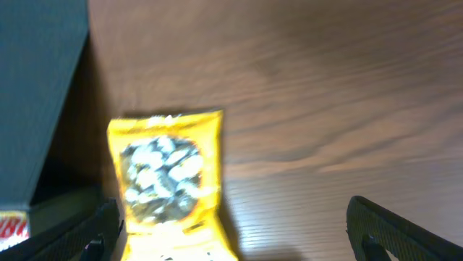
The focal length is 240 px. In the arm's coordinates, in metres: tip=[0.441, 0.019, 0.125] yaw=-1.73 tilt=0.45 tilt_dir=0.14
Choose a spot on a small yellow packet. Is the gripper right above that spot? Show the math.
Small yellow packet: at (164, 147)
Where the gripper would land: (249, 164)
Gap right in the picture: about -0.077 m
Gap up in the picture: about 0.017 m
Picture right, in the arm's axes = (cos(yaw), sin(yaw)) = (cos(-1.73), sin(-1.73)) = (-0.159, -0.987)
Picture up, in the arm's axes = (-sin(yaw), cos(yaw)) = (0.987, -0.159)
Move = gap right * picture right + gap up * picture up = -0.077 * (-0.159, -0.987) + 0.017 * (0.987, -0.159) = (0.029, 0.073) m
Target = tip + move = (0.441, 0.019) + (0.029, 0.073) = (0.470, 0.092) m
Distance to move = sqrt(0.029^2 + 0.073^2) = 0.079 m
Lined up (within 0.02 m)? 0.079 >= 0.02, so no
